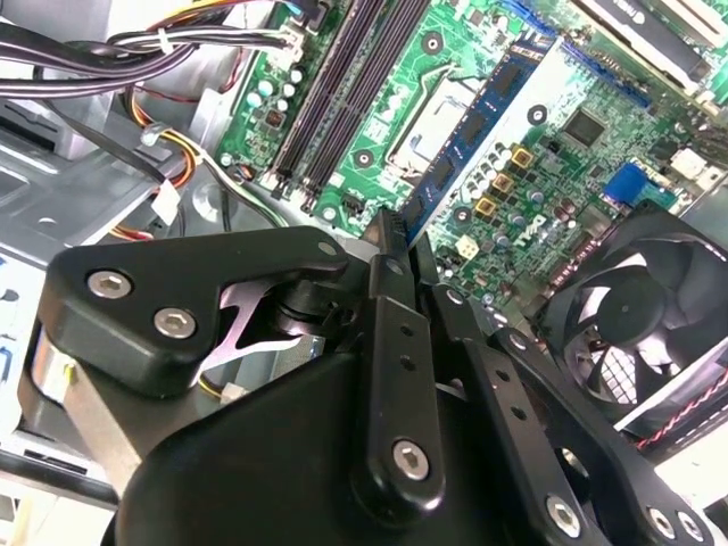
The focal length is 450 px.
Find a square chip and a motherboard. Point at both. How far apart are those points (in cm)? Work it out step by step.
Square chip: pixel (582, 127), depth ≈ 26.8 cm
Motherboard: pixel (504, 184), depth ≈ 28.1 cm
Difference in the image plane ≈ 5.4 cm
Depth difference = 28.1 - 26.8 = 1.3 cm
Distance = √(difference in the image plane² + depth difference²) = √(5.4² + 1.3²) = 5.6 cm
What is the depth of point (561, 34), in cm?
22.4
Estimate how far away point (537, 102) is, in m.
0.262
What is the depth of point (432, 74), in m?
0.253
